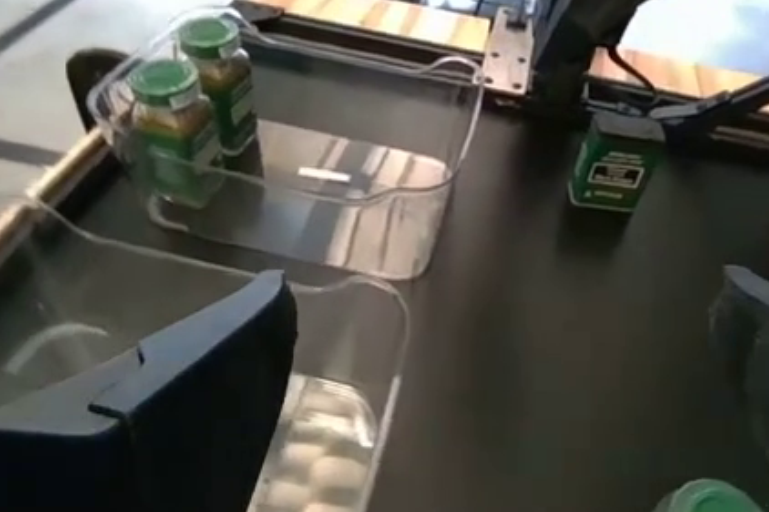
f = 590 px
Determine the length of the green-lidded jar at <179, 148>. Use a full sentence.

The span of the green-lidded jar at <179, 148> along its longest direction is 10.7 cm.

